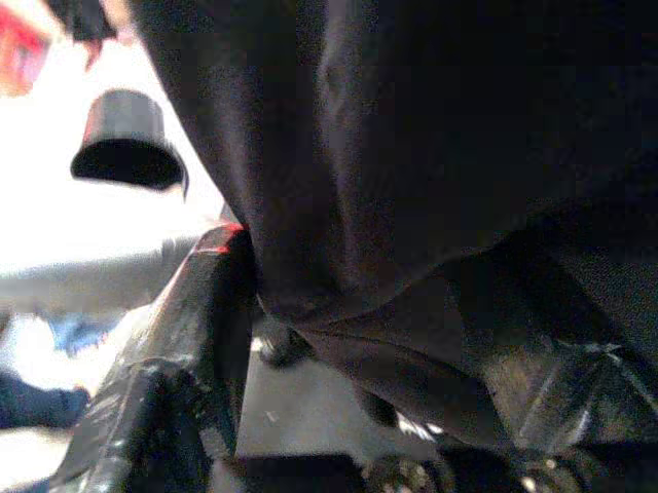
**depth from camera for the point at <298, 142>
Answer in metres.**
0.065 m

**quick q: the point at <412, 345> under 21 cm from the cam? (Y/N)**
Y

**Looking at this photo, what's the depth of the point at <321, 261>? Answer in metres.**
0.078 m

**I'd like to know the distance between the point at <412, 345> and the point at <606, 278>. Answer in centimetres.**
5.0 cm

